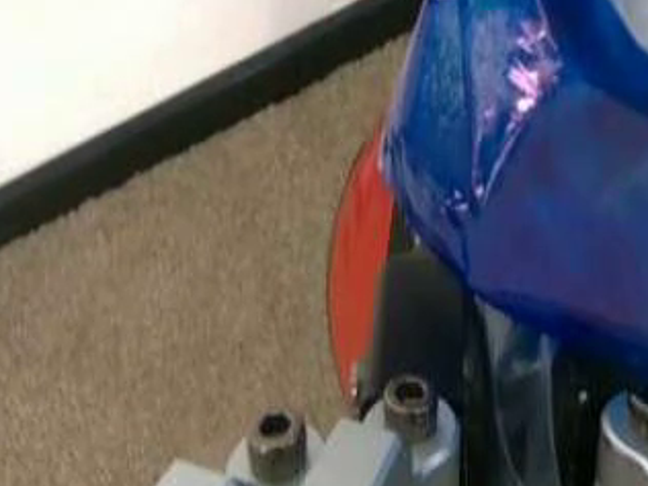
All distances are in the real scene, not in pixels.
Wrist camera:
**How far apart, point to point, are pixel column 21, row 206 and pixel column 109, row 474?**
171 mm.

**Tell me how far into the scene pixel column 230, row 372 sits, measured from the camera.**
521 mm.

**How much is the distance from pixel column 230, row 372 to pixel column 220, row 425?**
30 mm.

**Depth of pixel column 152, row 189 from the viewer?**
569 mm.

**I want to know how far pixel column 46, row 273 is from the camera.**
564 mm.

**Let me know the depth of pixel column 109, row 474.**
514 mm.

